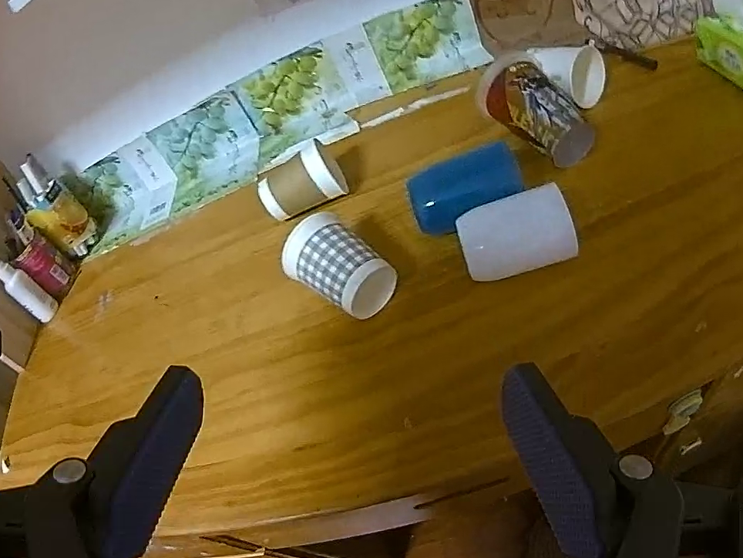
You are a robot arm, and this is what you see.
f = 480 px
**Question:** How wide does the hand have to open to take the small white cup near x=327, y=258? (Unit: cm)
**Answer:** 5.6 centimeters

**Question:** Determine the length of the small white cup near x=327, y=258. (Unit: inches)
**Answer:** 4.0 inches

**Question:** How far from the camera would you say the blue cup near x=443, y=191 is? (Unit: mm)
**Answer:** 399 millimeters

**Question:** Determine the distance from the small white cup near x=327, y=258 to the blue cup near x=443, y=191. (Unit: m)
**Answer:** 0.113 meters

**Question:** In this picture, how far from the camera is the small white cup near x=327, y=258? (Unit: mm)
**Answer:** 390 millimeters

